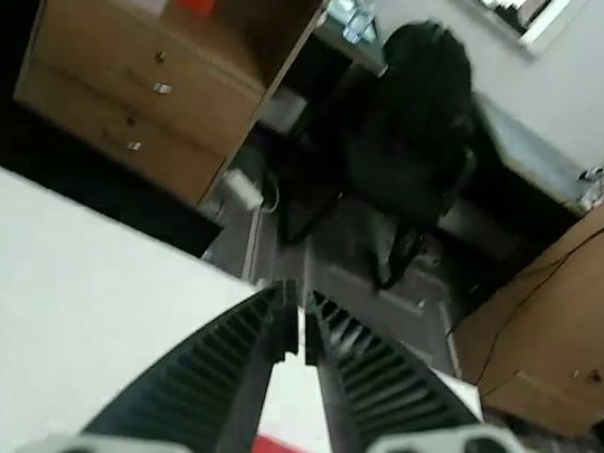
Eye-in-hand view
The camera is separated from the spot at pixel (430, 412) by 86 mm.
Comparing the spot at pixel (289, 235) and the spot at pixel (179, 40), the smaller distance from the camera belongs to the spot at pixel (179, 40).
The distance between the lens and the spot at pixel (159, 209) is 1173 mm.
The segment joining the spot at pixel (179, 40) and the spot at pixel (307, 416) has a length of 1119 mm.
From the look of it, the spot at pixel (439, 328) is 2120 mm from the camera.
The spot at pixel (307, 416) sits 500 mm from the camera.
distance from the spot at pixel (430, 412) to the spot at pixel (115, 318) is roughly 431 mm
In this image, the depth of the spot at pixel (115, 318) is roughly 469 mm.
